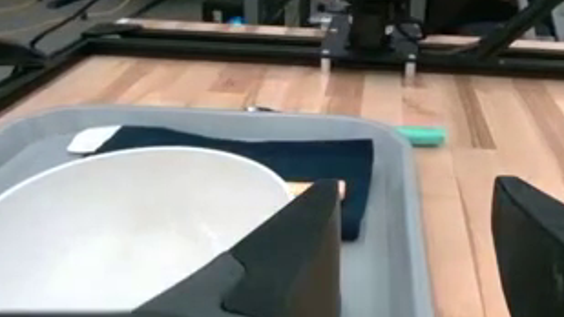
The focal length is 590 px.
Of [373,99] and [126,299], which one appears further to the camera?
[373,99]

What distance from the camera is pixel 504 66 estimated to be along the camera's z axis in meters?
0.721

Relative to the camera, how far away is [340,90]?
684mm

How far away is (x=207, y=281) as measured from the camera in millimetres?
71

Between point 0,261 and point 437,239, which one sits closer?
point 0,261

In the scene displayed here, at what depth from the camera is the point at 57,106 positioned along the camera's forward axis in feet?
2.095

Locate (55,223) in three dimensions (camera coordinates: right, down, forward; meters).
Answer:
(-0.115, 0.032, 0.328)

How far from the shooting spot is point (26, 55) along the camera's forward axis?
27.08 inches

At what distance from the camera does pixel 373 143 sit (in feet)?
1.735

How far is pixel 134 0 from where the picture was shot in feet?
13.871

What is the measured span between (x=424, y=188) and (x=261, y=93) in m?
0.258

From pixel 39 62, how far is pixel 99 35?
0.131 m

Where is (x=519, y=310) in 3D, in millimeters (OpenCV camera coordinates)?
(37, 24, 90)

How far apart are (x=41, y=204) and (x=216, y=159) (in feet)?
0.303

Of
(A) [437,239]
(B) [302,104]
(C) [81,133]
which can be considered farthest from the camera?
(B) [302,104]

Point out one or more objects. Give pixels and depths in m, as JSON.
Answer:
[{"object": "tray", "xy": [409, 252], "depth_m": 0.369}]

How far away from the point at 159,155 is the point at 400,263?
0.530 ft

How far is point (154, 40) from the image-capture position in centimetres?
81.0
